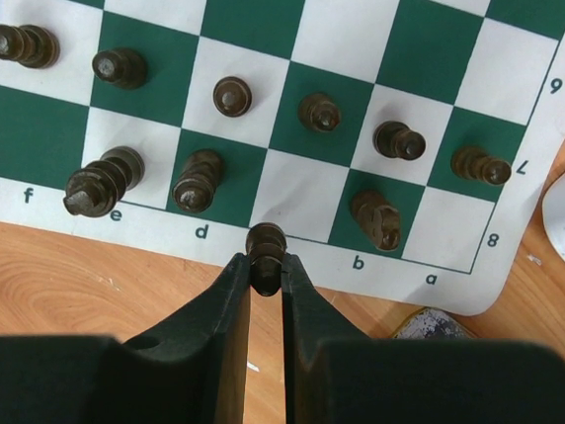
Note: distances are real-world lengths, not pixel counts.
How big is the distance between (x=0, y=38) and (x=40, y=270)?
9.9 centimetres

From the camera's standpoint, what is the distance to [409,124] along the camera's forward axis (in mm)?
184

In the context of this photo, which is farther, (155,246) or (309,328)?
(155,246)

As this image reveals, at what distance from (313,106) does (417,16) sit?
2.38 inches

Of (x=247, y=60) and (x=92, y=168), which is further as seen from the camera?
(x=247, y=60)

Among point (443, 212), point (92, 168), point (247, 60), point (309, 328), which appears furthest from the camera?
point (443, 212)

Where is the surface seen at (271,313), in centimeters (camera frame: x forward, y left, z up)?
(20.7, 0.5, -4.9)

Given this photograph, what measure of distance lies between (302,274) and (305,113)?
0.243ft

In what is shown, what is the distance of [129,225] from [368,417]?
17.2 cm

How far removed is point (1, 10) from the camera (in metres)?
0.157

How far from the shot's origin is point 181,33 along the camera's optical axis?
16.5cm

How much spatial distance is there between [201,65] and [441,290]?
152mm

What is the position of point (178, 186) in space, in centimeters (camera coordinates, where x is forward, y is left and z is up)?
(14.0, 3.4, 0.8)

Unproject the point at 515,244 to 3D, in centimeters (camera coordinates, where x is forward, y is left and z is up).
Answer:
(20.6, -11.4, -1.6)

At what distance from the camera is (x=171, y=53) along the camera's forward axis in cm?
16.7

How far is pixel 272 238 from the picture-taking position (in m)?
0.165

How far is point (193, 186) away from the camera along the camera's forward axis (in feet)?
0.453

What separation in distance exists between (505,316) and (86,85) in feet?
0.744

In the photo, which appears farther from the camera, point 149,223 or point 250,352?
point 250,352

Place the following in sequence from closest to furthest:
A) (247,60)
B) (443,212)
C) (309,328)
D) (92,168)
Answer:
(309,328)
(92,168)
(247,60)
(443,212)

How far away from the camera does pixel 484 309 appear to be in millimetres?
214

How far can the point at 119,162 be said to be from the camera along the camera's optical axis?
0.162m

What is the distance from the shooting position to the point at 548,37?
17.8 cm
